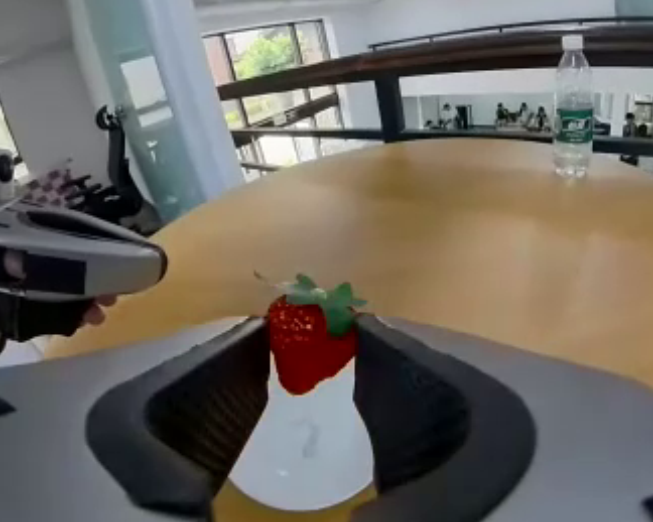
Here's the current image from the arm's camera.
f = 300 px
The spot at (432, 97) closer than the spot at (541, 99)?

no

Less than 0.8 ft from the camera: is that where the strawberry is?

yes

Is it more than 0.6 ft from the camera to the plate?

yes

